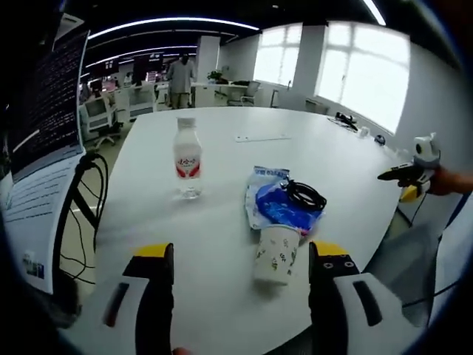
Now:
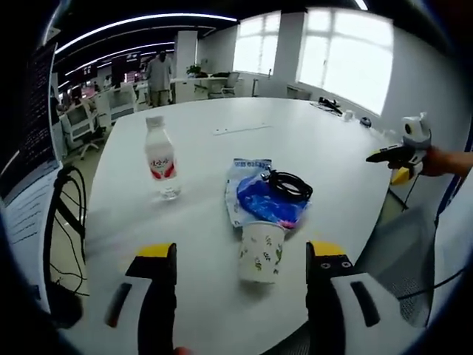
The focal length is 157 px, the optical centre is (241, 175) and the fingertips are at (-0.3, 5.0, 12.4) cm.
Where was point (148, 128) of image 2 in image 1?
[178, 127]
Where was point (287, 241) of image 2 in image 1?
[301, 246]
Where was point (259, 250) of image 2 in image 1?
[276, 251]
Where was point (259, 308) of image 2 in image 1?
[270, 307]
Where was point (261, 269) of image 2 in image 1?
[277, 269]
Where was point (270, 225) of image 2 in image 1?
[288, 228]
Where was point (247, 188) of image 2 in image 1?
[266, 194]
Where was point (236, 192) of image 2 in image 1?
[255, 198]
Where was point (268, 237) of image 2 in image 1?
[286, 240]
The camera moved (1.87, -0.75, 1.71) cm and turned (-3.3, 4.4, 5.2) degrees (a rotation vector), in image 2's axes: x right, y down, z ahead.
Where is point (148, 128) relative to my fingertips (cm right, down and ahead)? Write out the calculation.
Match in image 1: (178, 127)
Lens distortion: too large to triangulate
Depth ≈ 21.4 cm
Right of the camera ≈ -15.0 cm
Down from the camera ≈ -7.7 cm
From the fingertips = (right, down, depth) - fingertips = (-15.0, -7.7, 21.4) - (-0.3, 5.0, 12.4) = (-14.7, -12.7, 9.0) cm
Between the fingers? no
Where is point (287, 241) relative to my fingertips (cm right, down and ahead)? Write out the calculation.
Match in image 1: (301, 246)
Lens distortion: too large to triangulate
Depth ≈ 26.1 cm
Right of the camera ≈ 8.6 cm
Down from the camera ≈ 12.0 cm
From the fingertips = (right, down, depth) - fingertips = (8.6, 12.0, 26.1) - (-0.3, 5.0, 12.4) = (8.9, 7.0, 13.7) cm
Between the fingers? no
